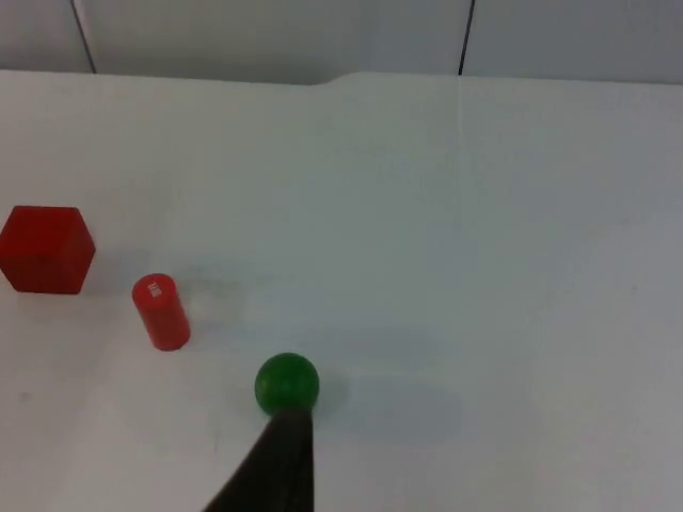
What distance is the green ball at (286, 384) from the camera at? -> Looks like 42.6 centimetres.
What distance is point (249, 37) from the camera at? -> Looks like 68.0 centimetres.
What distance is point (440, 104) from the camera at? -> Looks like 67.0 centimetres.
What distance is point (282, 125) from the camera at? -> Looks like 64.5 centimetres.
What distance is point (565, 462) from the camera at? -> Looks like 43.1 centimetres.
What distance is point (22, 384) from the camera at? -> Looks like 46.1 centimetres.
